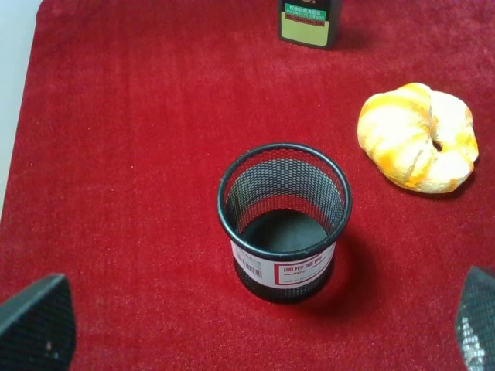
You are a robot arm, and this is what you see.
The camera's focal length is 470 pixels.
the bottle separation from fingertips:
43 cm.
